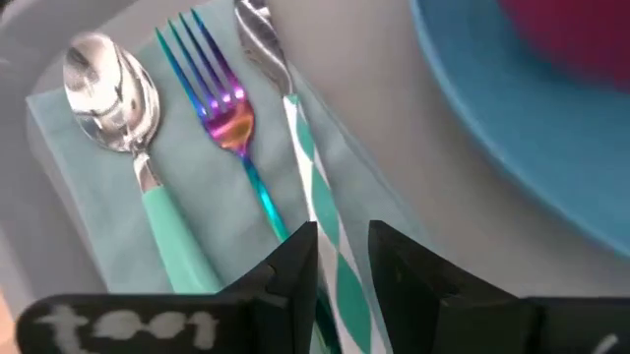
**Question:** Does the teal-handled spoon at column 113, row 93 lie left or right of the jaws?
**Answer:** left

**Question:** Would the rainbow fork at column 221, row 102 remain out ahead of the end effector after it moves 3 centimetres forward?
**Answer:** yes

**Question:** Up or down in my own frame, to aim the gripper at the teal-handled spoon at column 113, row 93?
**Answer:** up

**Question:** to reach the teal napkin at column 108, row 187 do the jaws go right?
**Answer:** no

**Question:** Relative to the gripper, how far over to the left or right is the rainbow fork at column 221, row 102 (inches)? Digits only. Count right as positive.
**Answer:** -2.1

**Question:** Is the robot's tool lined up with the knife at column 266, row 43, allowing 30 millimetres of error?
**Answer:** no

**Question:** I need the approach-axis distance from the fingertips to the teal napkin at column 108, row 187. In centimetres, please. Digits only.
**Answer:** 3.8

